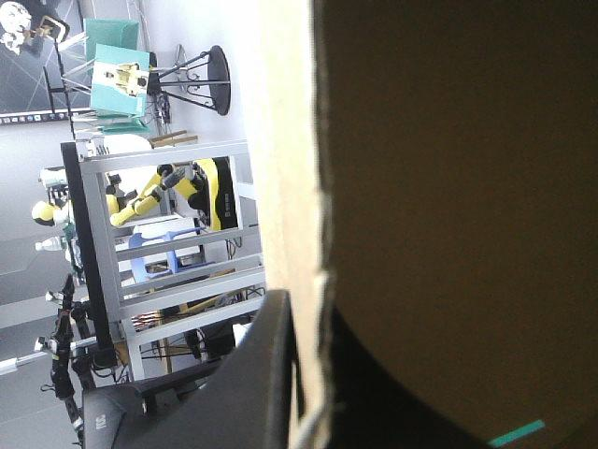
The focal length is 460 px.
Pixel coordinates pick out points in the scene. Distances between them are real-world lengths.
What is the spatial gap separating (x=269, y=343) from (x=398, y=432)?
3.3cm

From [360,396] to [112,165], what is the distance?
6.113 ft

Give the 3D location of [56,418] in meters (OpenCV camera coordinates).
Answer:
(-1.635, 1.488, 3.199)

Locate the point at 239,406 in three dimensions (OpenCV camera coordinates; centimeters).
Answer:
(-0.8, 3.0, 6.8)

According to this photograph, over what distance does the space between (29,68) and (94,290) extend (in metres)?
3.535

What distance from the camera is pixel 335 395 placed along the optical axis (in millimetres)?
71

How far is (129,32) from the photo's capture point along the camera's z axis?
12.435 feet

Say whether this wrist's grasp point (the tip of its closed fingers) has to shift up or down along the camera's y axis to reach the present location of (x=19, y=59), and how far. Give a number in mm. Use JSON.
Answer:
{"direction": "up", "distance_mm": 1348}

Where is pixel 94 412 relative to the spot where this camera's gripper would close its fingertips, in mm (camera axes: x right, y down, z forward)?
(-701, 705, 1512)

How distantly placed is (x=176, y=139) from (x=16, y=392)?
240.5 cm

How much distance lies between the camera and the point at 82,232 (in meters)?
1.681

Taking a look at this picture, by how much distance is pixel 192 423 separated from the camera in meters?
0.064

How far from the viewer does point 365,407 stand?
6.8cm

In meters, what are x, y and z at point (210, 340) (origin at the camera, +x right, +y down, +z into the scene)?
(-0.478, 0.789, 2.624)

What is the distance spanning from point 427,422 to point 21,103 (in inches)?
200.26

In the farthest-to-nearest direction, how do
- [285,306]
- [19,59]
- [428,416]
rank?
[19,59], [285,306], [428,416]

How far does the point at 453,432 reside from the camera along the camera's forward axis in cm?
6.1

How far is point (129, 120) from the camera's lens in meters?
3.586

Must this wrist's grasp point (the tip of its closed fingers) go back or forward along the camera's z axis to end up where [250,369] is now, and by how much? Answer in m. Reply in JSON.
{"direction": "back", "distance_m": 0.040}

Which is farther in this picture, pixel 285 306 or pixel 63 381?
pixel 63 381

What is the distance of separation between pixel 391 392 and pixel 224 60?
3.449m

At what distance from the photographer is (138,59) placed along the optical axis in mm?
3525

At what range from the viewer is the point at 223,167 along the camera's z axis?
331.6 centimetres

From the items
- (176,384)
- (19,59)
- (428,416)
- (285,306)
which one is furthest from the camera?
(19,59)

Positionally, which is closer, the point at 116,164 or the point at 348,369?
the point at 348,369

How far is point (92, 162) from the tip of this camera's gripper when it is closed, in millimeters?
1803

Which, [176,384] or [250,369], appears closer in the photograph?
[250,369]
